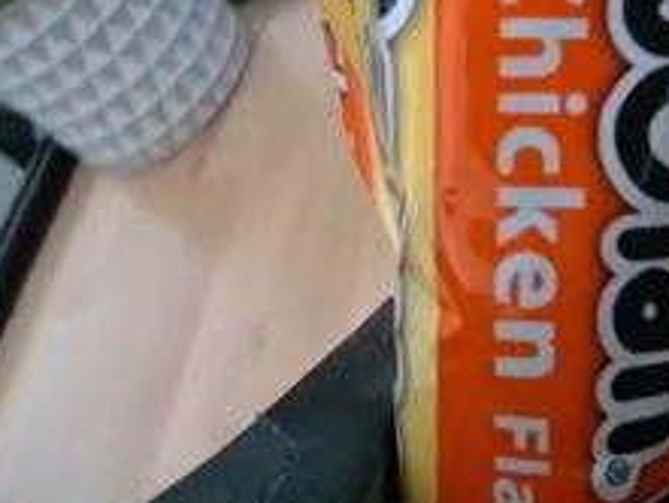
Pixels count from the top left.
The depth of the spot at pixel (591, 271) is 2.6 in.
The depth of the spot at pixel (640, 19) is 2.4 in.
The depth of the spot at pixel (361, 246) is 17.6 in.
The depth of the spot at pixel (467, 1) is 2.5 in.
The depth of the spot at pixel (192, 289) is 20.0 in.
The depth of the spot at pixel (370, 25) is 2.9 in.
